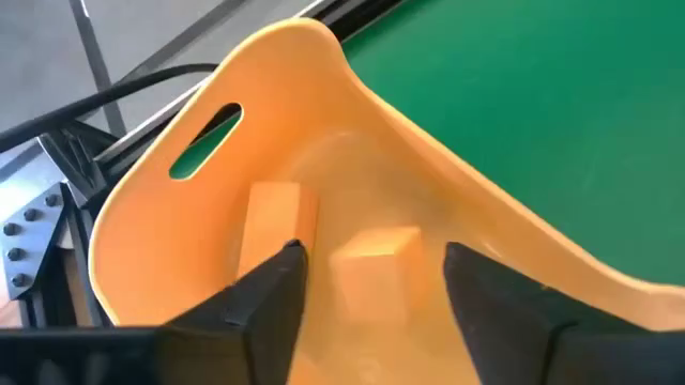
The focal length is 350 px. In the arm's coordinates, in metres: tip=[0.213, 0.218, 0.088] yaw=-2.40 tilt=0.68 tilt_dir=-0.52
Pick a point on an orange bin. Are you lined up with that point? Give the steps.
Orange bin: at (311, 64)
Going straight down, the gripper lands at: (402, 274)
Gap right in the image ≈ -0.029 m
Gap up in the image ≈ 0.087 m
Image right, in the arm's axes = (cos(yaw), sin(yaw)) = (cos(-2.40), sin(-2.40)) = (-0.737, -0.675)
Image up, in the arm's axes = (-sin(yaw), cos(yaw)) = (0.675, -0.737)
Move = gap right × image right + gap up × image up = -0.029 × (-0.737, -0.675) + 0.087 × (0.675, -0.737) = (0.080, -0.045) m
Goal = tip + move = (0.213, 0.218) + (0.080, -0.045) = (0.293, 0.173) m
Length of the move = √(0.080² + (-0.045)²) = 0.092 m
Lined up (within 0.02 m)? 0.092 ≥ 0.02, so no
